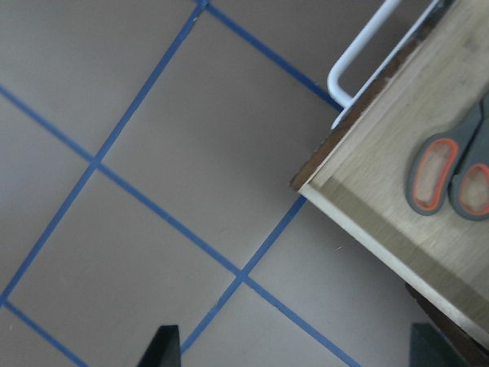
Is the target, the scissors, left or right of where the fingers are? right
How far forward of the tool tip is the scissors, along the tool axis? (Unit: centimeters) 16.9
